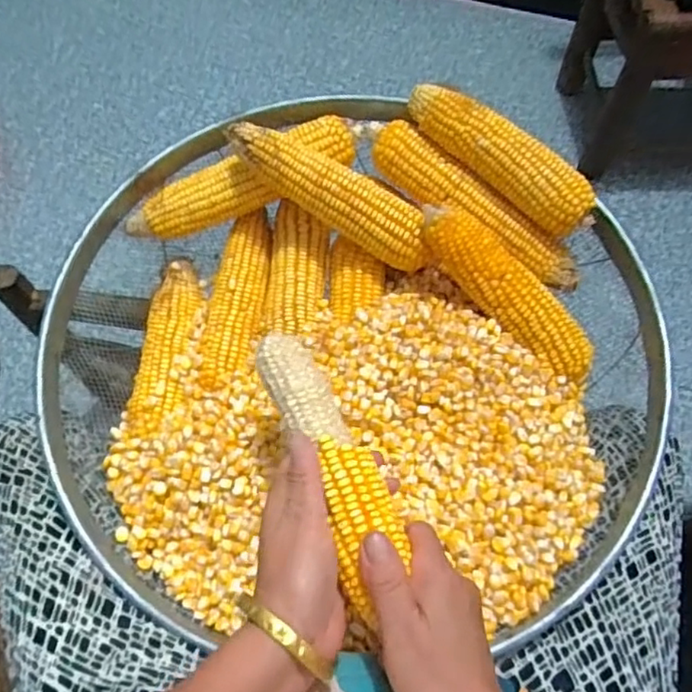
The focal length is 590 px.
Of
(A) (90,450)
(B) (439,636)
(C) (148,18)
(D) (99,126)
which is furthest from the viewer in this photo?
(C) (148,18)

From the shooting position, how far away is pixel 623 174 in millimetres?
1067

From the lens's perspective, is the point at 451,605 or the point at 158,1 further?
the point at 158,1

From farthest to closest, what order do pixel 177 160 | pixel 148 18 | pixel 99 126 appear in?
pixel 148 18, pixel 99 126, pixel 177 160

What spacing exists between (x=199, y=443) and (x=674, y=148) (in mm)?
1026

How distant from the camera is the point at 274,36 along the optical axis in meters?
1.22

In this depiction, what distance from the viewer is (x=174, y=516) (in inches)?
18.42

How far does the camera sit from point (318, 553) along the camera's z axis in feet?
1.04

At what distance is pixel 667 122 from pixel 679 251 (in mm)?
262

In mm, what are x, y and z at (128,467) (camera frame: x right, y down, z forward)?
(-178, 99, 485)

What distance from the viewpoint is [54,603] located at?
40.7 cm

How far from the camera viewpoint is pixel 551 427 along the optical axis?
0.48 m

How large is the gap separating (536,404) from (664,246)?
0.67m

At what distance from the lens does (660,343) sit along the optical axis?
477 mm

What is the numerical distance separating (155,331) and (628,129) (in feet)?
2.71

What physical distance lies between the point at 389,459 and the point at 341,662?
0.16 meters

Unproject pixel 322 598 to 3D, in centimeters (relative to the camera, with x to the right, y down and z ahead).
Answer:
(-1.2, 13.1, 30.9)

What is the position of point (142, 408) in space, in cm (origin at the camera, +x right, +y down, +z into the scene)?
(-17.4, 5.3, 50.7)

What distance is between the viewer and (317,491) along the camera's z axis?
13.05 inches

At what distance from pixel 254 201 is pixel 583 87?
81.9 cm

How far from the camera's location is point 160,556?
1.511 ft

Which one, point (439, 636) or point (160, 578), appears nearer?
point (439, 636)

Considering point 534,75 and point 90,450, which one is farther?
point 534,75
